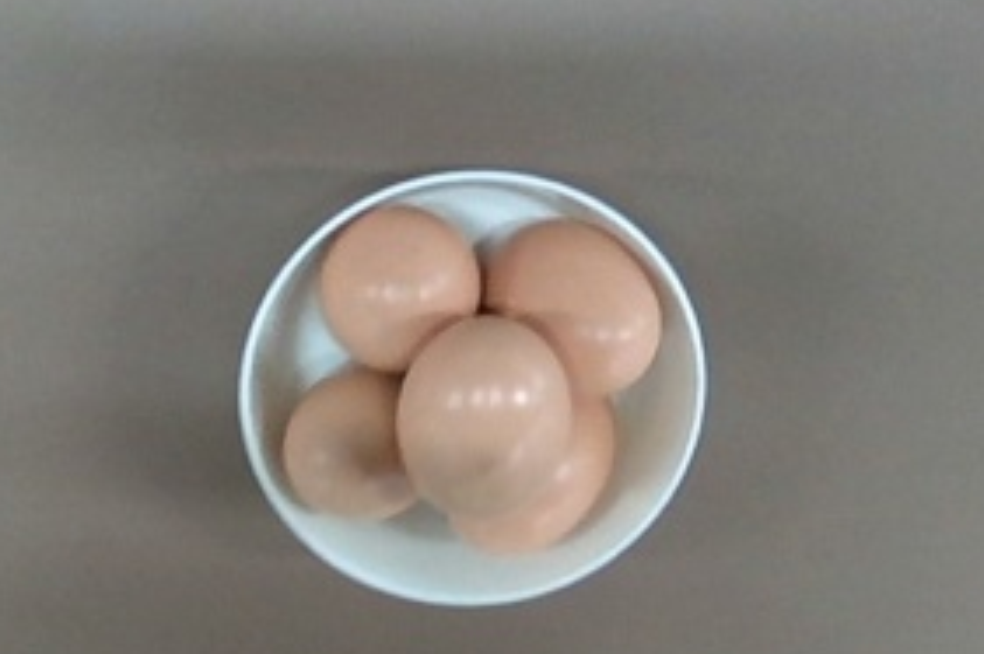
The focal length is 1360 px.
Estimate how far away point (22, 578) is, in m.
0.420
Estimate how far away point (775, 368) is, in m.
0.396
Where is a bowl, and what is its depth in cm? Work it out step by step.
Pixel: (407, 557)
Opposite edges: (239, 389), (705, 389)
Size in pixels = 705 - 239 = 466 px
Physical size ≈ 12.2 cm
Depth = focal length · physical size / size in pixels = 1360 · 12.2 / 466 = 35.6 cm
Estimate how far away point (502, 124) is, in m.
0.369
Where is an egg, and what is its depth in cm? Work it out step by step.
Pixel: (400, 278)
Opposite edges: (332, 333), (453, 232)
Size in pixels = √((453 - 332)² + (333 - 232)²) = 158 px
Physical size ≈ 3.9 cm
Depth = focal length · physical size / size in pixels = 1360 · 3.9 / 158 = 33.6 cm
